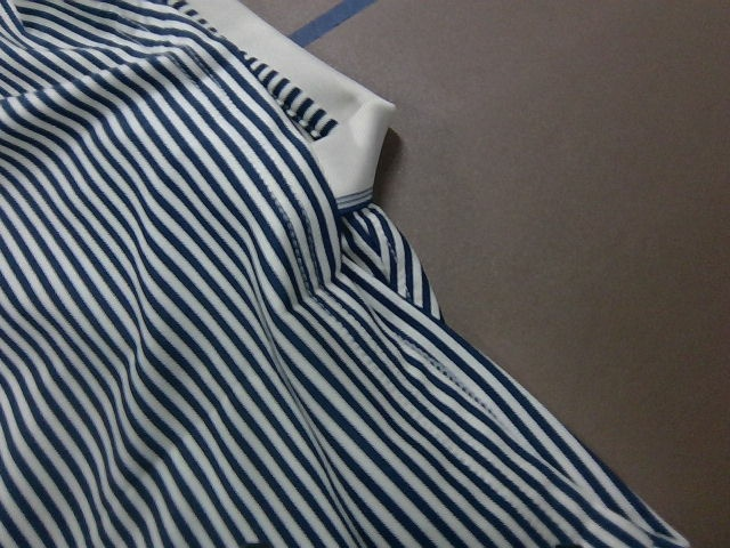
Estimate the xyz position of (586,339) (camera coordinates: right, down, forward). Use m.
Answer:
(0.077, 0.024, 0.184)

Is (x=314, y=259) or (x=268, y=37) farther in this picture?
(x=268, y=37)

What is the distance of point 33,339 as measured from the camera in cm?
19.7

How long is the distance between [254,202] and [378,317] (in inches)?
2.40

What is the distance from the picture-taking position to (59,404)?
0.190 m

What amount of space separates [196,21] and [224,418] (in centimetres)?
17.1

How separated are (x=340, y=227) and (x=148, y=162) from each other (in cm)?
8.0

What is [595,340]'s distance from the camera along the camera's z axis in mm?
184

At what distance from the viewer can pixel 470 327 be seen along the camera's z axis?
19.0cm

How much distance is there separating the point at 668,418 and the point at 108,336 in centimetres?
19.5

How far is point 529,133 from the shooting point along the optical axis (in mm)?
212

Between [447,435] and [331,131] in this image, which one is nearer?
[447,435]

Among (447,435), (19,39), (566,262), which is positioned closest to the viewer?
(447,435)

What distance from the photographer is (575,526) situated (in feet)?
0.525

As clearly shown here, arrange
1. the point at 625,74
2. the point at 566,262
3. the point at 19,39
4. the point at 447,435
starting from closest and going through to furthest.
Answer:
the point at 447,435 → the point at 566,262 → the point at 625,74 → the point at 19,39

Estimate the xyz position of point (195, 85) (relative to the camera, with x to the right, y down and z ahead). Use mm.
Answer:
(-70, -77, 217)

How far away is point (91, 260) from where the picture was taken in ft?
0.666

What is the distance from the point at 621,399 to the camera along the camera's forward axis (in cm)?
17.7

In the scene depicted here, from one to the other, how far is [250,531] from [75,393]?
0.082 meters

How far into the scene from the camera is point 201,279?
0.624 ft

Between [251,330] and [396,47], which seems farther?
[396,47]

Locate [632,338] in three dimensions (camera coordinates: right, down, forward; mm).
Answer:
(92, 23, 183)

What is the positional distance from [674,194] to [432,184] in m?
0.090
